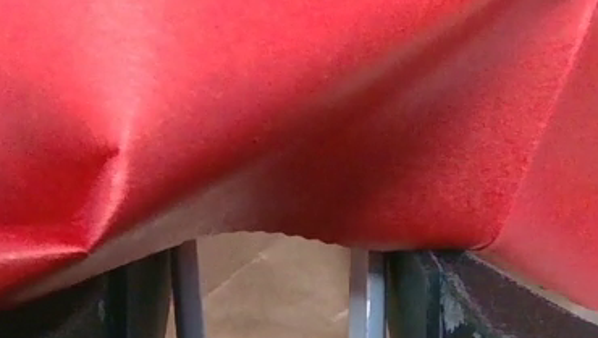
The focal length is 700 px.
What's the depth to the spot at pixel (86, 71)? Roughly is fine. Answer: 3 inches
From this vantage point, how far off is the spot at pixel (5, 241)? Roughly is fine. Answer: 3 inches
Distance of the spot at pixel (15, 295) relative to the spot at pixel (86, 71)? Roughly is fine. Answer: 1 inch
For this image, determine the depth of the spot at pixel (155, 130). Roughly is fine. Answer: 3 inches
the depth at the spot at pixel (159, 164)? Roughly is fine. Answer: 3 inches
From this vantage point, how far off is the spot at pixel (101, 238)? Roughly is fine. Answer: 3 inches
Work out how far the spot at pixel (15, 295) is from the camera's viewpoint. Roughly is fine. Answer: 3 inches
